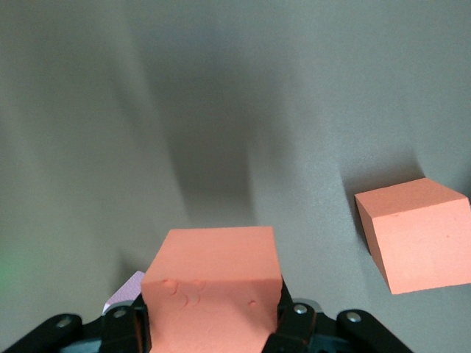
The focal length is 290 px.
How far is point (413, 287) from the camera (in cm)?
19.9
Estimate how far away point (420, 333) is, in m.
0.265
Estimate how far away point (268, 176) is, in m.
0.261
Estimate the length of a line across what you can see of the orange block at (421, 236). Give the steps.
Real size ≈ 8.1 cm
Edge pixels: (408, 182), (433, 287)
Apparent size = √((433 - 408)² + (287 - 182)²) = 108 px
